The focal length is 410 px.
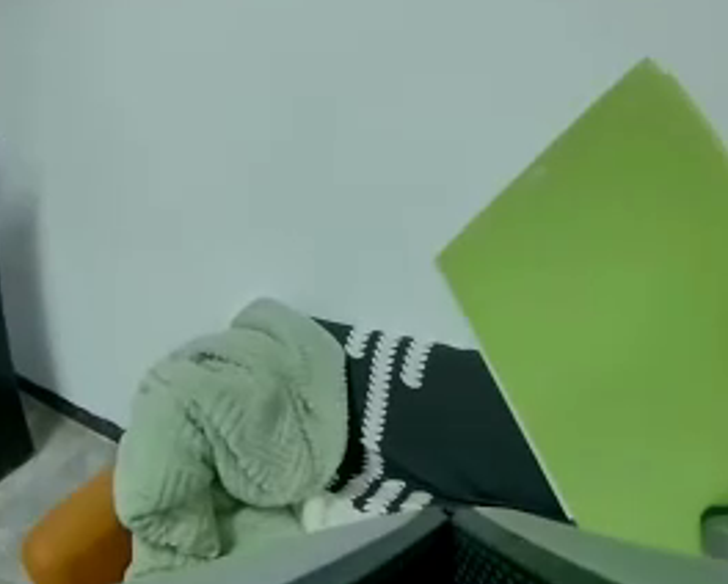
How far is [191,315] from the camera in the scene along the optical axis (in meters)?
1.12

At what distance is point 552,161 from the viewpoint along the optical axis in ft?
0.52

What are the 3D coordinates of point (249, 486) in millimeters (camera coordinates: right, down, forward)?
(-183, 295, 608)

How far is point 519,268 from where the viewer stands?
0.18m

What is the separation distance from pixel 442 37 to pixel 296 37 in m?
0.33

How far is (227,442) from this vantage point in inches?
23.44

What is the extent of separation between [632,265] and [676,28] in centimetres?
76.7

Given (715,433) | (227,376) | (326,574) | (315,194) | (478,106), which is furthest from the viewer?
(315,194)

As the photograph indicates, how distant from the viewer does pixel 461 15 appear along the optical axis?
2.301 feet

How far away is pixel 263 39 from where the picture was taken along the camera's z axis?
87.7 cm

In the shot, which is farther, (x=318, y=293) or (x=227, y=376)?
(x=318, y=293)

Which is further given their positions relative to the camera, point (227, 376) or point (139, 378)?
point (139, 378)

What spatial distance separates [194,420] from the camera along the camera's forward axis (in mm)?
595

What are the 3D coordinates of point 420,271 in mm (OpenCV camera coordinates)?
(113, -43, 833)

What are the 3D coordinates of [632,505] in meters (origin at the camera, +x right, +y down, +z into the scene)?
(0.120, 0.099, 0.151)

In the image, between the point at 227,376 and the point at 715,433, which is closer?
the point at 715,433

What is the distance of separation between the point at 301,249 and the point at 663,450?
85.3 centimetres

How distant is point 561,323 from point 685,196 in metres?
0.07

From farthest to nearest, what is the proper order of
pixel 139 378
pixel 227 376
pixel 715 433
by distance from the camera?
pixel 139 378 → pixel 227 376 → pixel 715 433

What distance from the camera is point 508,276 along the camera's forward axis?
18.6 centimetres

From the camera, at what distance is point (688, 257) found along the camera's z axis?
0.12 metres

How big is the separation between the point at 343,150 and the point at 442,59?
0.881 ft

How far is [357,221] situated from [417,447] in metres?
0.48
